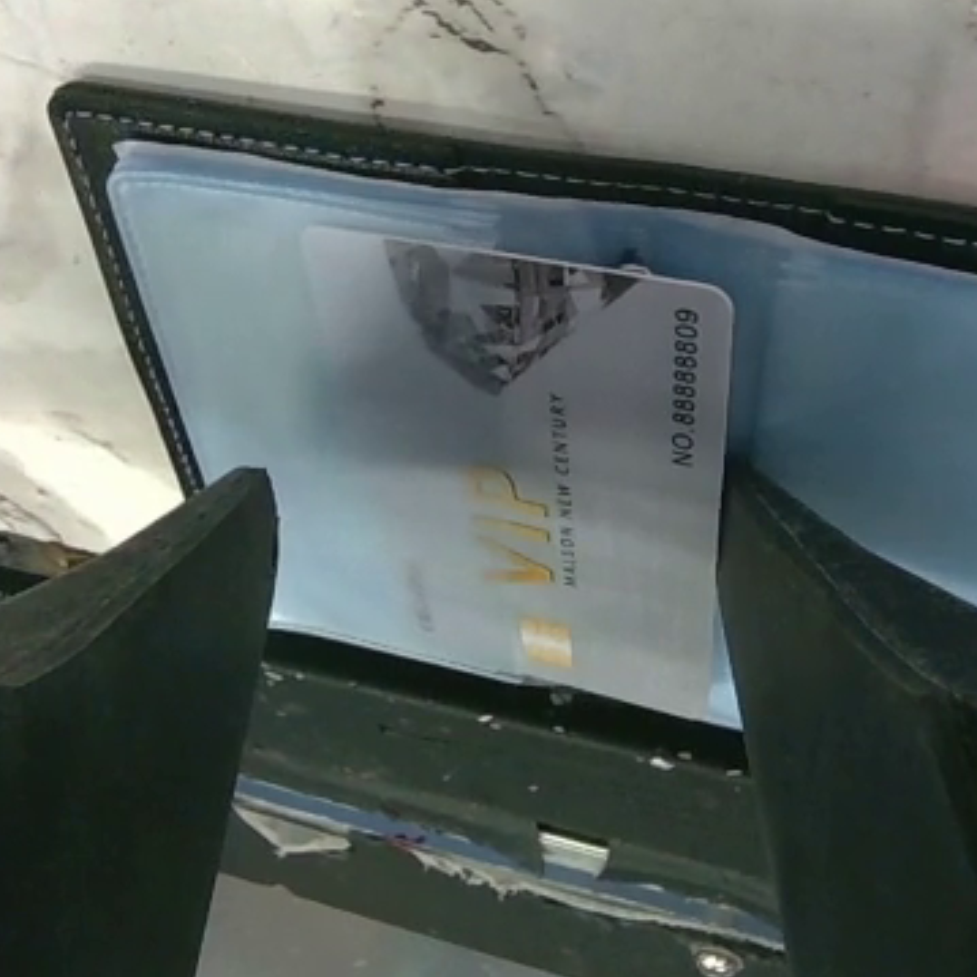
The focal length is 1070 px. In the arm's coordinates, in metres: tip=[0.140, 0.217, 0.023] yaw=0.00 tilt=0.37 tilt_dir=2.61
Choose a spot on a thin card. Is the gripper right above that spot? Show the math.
Thin card: pixel (523, 412)
Spot straight below the gripper: (506, 462)
Gap right in the image ≈ 0.003 m
Gap up in the image ≈ 0.010 m
Image right, in the arm's axes = (cos(yaw), sin(yaw)) = (cos(0.00), sin(0.00)) = (1.000, 0.000)
Image up, in the arm's axes = (-sin(yaw), cos(yaw)) = (0.000, 1.000)
Move = gap right × image right + gap up × image up = 0.003 × (1.000, 0.000) + 0.010 × (0.000, 1.000) = (0.003, 0.010) m
Target = tip + move = (0.140, 0.217) + (0.003, 0.010) = (0.143, 0.227) m
Distance to move = √(0.003² + 0.010²) = 0.010 m
Lined up (within 0.02 m)? 0.010 < 0.02, so yes
